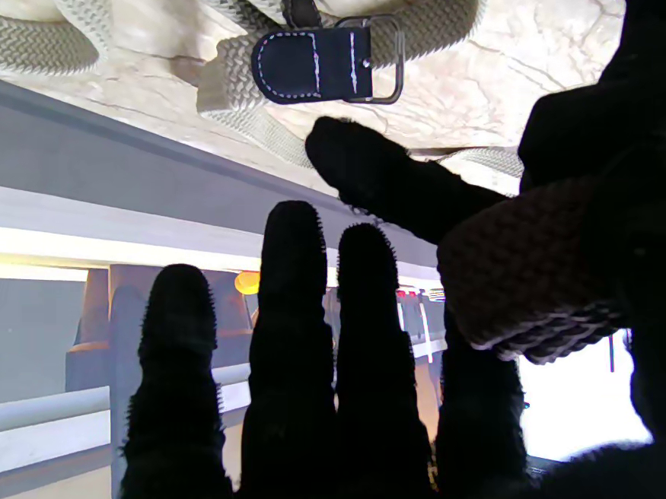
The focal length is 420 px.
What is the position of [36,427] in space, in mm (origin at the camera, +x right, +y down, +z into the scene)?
(-211, 128, 307)

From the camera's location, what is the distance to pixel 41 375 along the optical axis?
0.32 meters

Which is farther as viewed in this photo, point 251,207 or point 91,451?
point 251,207

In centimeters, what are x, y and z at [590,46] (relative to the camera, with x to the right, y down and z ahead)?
(16.1, -12.7, 25.0)

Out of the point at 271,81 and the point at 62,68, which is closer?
the point at 271,81

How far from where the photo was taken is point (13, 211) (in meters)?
0.32

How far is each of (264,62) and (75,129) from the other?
24.8 cm

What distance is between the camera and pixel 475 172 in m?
0.47

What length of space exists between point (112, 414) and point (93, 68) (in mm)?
261

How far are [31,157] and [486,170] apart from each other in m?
0.43

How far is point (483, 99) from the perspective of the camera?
12.78 inches

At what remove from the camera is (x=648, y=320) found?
48 millimetres

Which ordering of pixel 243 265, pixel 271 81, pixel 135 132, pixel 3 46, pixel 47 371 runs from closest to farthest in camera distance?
pixel 271 81 < pixel 3 46 < pixel 47 371 < pixel 135 132 < pixel 243 265

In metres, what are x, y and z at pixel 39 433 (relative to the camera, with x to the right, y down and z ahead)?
(-0.209, 0.132, 0.307)

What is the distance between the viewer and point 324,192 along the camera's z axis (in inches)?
24.59

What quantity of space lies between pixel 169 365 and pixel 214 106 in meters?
0.18

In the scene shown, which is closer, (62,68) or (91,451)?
(62,68)

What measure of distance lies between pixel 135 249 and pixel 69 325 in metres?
0.09

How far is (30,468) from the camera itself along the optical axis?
0.979ft

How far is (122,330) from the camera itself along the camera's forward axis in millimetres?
371

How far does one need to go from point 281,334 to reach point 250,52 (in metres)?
0.17

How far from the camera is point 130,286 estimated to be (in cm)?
38.4

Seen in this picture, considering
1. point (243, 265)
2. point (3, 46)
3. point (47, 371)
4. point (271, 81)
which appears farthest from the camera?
point (243, 265)
